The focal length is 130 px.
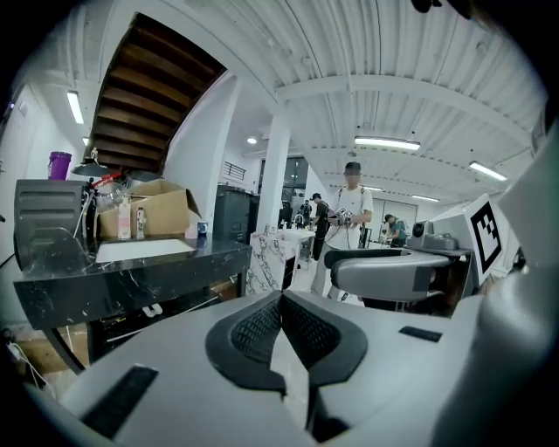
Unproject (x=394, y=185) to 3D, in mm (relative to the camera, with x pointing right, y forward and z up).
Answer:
(4367, 3981, 1485)

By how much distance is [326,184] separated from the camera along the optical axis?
5400 millimetres

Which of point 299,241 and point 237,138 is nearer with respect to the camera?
point 299,241

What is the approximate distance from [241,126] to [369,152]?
3.245 m

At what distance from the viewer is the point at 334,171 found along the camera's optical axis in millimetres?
4482

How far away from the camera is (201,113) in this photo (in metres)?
1.373

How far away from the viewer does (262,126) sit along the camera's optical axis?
2.841 metres

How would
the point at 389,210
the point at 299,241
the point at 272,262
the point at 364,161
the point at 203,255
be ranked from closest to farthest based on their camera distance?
the point at 203,255 < the point at 272,262 < the point at 299,241 < the point at 364,161 < the point at 389,210

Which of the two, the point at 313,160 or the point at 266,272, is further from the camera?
the point at 313,160

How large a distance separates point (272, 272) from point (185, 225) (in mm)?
962

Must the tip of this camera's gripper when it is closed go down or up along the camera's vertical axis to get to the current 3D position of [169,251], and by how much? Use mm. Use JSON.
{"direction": "down", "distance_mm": 67}

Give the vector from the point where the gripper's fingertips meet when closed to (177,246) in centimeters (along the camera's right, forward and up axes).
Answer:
(-52.2, 45.5, -5.9)

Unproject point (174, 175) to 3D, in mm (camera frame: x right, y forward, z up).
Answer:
(-1630, 1653, 767)

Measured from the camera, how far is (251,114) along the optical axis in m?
2.388

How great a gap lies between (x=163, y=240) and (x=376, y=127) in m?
3.268

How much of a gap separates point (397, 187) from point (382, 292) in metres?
6.155

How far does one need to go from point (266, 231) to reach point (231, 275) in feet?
3.387

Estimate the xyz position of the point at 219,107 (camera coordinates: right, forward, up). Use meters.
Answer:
(-0.703, 1.167, 1.373)

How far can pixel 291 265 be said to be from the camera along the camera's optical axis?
5.161 feet

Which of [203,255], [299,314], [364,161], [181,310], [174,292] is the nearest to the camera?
[299,314]

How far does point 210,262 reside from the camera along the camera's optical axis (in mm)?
536

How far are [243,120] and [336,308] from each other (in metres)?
3.720

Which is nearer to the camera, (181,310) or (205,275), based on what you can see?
(205,275)

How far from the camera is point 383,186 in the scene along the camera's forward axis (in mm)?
4292

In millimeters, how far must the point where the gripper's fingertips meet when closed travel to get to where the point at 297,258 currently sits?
1687

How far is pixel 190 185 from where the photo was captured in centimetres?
135.3

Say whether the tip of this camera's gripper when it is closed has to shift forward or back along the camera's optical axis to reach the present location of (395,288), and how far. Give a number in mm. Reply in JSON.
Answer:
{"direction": "back", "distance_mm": 47}
